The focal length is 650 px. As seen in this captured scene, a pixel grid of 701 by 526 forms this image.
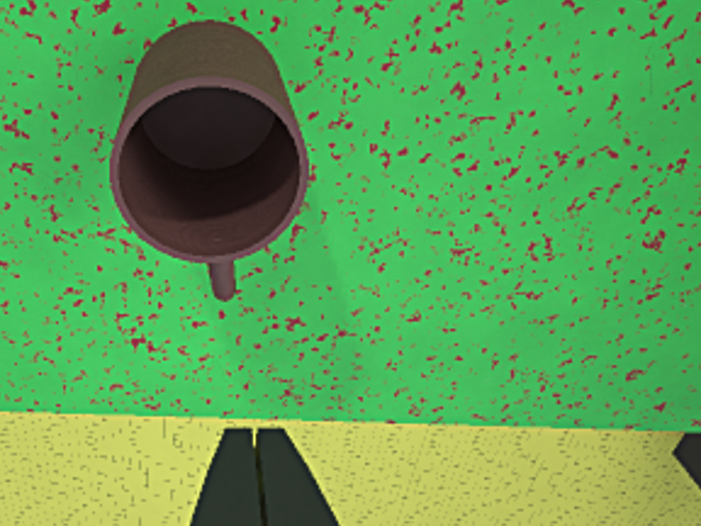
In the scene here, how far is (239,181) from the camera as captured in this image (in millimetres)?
283

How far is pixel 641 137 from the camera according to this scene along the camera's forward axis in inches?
13.49

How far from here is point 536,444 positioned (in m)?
1.569

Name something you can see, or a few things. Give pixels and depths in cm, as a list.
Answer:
- mug (208,149): 29.5 cm

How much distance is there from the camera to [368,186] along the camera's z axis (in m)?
0.326

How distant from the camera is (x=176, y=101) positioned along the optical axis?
0.919ft

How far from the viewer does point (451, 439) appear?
151.5 centimetres

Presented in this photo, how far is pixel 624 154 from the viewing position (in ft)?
1.134
